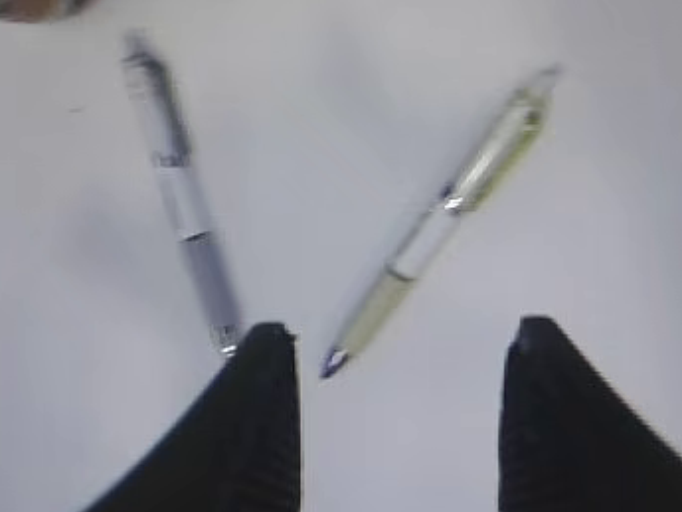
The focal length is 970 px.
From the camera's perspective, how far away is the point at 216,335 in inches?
16.73

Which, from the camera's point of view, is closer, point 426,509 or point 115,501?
point 115,501

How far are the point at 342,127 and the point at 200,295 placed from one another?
98 millimetres

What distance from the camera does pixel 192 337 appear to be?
1.426 ft

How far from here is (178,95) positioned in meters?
0.422

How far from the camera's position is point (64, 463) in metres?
0.470

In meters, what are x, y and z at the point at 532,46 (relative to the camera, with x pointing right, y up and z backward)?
(0.072, 0.079, -0.358)

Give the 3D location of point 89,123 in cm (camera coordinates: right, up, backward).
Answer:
(-11.3, 6.0, -44.3)

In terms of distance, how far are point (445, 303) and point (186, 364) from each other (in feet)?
0.404

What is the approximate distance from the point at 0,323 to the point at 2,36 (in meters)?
0.135

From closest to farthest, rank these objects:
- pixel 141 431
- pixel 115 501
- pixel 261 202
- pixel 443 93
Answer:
pixel 115 501 → pixel 443 93 → pixel 261 202 → pixel 141 431

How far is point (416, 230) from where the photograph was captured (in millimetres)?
378

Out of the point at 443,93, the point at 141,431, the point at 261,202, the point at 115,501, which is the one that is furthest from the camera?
the point at 141,431

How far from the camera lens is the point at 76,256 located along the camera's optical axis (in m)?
0.454

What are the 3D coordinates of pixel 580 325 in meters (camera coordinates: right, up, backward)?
(0.090, -0.026, -0.366)

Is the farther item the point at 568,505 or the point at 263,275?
the point at 263,275

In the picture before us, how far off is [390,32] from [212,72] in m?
0.083

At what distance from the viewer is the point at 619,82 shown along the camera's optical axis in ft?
1.137

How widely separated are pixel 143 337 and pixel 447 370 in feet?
0.463

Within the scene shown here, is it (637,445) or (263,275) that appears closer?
(637,445)

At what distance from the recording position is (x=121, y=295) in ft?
1.466

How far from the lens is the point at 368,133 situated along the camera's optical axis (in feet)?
1.275

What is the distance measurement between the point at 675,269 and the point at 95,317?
0.837 feet
